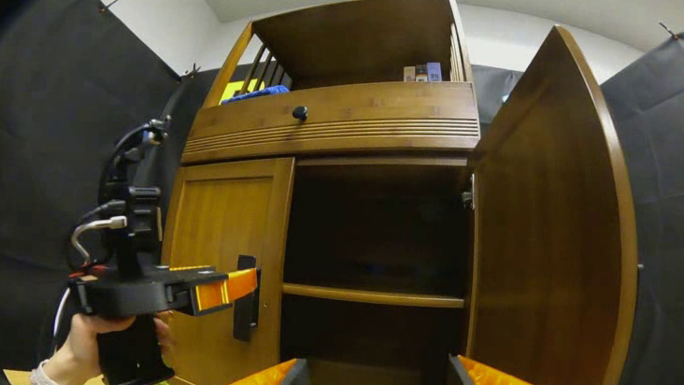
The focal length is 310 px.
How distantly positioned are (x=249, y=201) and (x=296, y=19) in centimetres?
69.0

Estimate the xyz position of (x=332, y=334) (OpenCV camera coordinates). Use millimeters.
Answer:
(-35, 419, 708)

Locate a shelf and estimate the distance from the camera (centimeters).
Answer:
(376, 296), 37.5 centimeters

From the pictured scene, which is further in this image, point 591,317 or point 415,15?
point 415,15

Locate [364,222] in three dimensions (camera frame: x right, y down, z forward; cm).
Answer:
(5.9, 8.9, 77.1)

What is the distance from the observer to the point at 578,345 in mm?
99

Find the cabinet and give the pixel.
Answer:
(357, 191)

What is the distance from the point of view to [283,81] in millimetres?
1092

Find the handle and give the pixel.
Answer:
(248, 304)

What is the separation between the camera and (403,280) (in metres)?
0.697

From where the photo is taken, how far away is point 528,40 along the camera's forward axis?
1452mm

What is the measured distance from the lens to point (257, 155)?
19.82 inches

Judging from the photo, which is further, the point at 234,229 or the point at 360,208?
the point at 360,208

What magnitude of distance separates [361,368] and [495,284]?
588 mm

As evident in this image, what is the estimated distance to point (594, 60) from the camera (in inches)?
53.34

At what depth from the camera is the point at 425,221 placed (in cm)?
73.4

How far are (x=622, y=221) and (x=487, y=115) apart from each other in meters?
1.139

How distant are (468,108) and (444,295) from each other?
321 millimetres

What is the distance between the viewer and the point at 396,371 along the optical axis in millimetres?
621

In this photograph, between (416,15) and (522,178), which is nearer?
(522,178)
